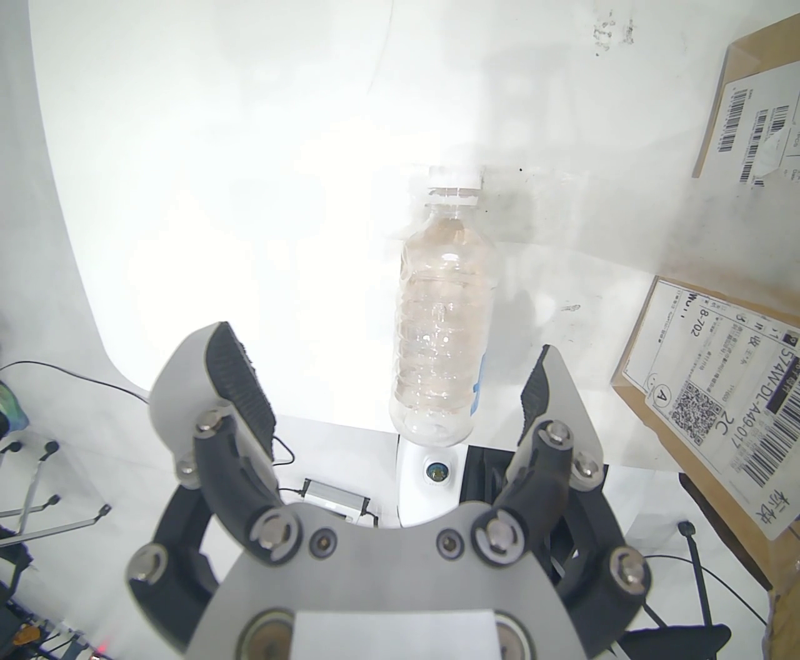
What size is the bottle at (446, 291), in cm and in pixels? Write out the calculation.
Real size ≈ 17.3 cm
Opposite edges: (431, 446), (459, 170)
Size in pixels = √((459 − 431)² + (446 − 170)²) = 277 px
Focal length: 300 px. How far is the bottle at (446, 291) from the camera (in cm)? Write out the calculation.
Distance from the camera = focal length × real size / size in pixels = 300 × 17.3 / 277 = 18.7 cm
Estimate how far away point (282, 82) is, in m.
0.18
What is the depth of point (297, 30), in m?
0.17
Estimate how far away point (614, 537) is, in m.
0.07
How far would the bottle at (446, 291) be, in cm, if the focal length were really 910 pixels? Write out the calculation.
Distance from the camera = focal length × real size / size in pixels = 910 × 17.3 / 277 = 56.8 cm
